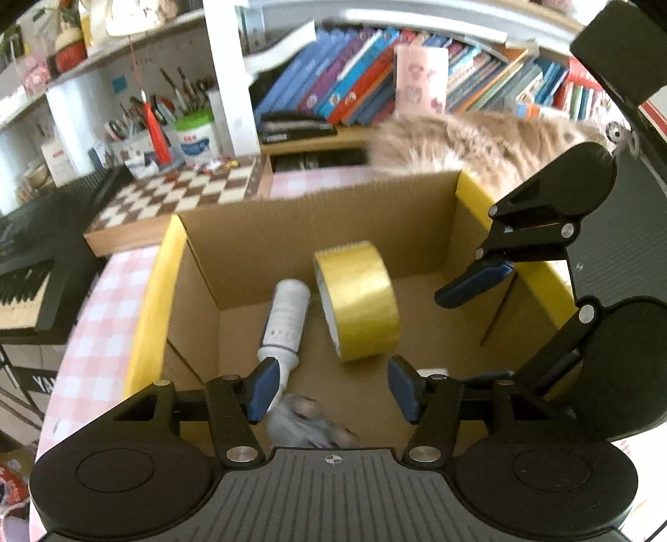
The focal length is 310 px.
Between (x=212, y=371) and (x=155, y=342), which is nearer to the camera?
(x=155, y=342)

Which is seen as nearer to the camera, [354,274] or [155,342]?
[155,342]

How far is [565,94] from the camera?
42.1 cm

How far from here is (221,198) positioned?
35.1 cm

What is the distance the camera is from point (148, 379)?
129mm

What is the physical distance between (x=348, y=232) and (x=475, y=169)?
0.190m

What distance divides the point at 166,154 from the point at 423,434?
0.540 meters

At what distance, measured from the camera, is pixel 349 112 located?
19.03 inches

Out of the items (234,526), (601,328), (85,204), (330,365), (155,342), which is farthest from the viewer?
(85,204)

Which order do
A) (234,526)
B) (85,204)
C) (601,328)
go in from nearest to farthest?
1. (234,526)
2. (601,328)
3. (85,204)

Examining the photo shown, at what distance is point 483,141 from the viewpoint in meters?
0.316

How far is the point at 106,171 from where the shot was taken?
1.449 feet

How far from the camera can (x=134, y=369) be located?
0.121 m

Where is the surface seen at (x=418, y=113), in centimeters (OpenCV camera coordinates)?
(11.0, -22.9, 35.4)

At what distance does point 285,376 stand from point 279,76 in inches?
19.06

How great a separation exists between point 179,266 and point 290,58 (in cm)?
43.1

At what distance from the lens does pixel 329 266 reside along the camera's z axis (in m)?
0.209

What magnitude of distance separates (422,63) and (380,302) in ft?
1.277

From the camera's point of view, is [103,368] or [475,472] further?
[103,368]

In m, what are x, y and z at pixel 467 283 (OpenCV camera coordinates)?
(0.074, -0.002, 0.164)

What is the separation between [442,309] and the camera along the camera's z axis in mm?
275

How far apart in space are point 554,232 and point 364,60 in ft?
1.548

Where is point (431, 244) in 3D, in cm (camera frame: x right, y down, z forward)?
(8.8, -3.9, 27.3)
